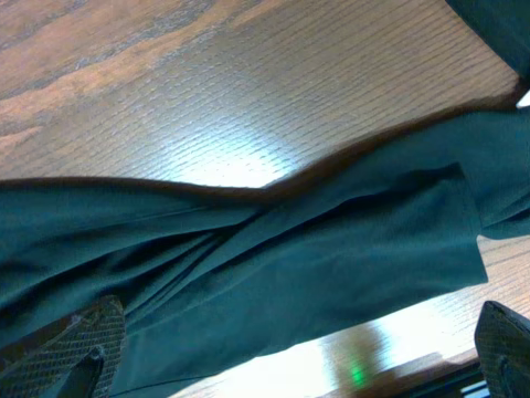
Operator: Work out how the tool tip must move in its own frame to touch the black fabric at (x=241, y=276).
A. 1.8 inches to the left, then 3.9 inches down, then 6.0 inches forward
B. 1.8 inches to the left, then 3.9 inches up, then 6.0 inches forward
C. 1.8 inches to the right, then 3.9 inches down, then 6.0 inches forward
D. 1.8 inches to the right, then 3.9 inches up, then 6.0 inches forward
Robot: A.
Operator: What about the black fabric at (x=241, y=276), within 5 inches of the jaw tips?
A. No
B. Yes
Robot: A.
